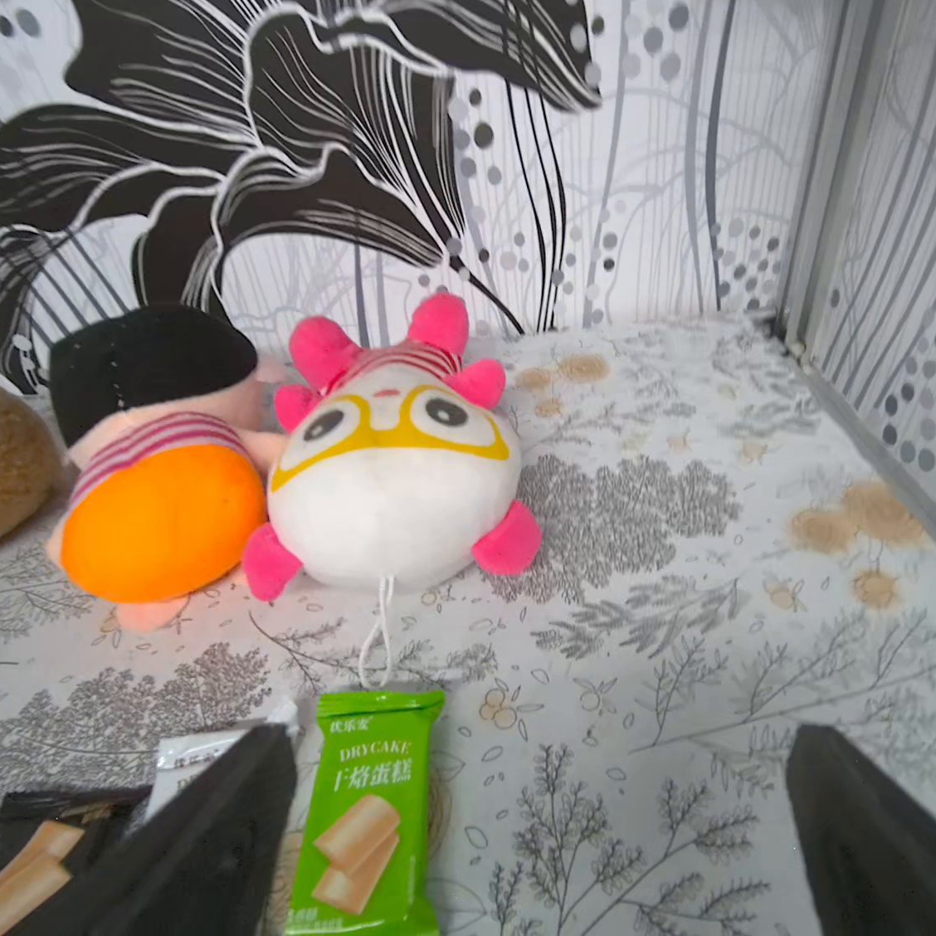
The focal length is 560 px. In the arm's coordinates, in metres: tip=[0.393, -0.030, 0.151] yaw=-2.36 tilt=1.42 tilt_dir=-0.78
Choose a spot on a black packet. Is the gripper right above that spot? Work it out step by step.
Black packet: pixel (29, 853)
Spot straight below the gripper: below the picture
Gap right in the picture: about -0.190 m
Gap up in the picture: about 0.033 m
Picture right, in the arm's axes = (cos(yaw), sin(yaw)) = (cos(-2.36), sin(-2.36)) = (-0.710, -0.704)
Picture up, in the arm's axes = (-sin(yaw), cos(yaw)) = (0.704, -0.710)
Move = gap right * picture right + gap up * picture up = -0.190 * (-0.710, -0.704) + 0.033 * (0.704, -0.710) = (0.158, 0.110) m
New position = tip + move = (0.393, -0.030) + (0.158, 0.110) = (0.551, 0.080) m
Length of the move = sqrt(0.158^2 + 0.110^2) = 0.193 m
Lined up (within 0.02 m)? 0.193 >= 0.02, so no
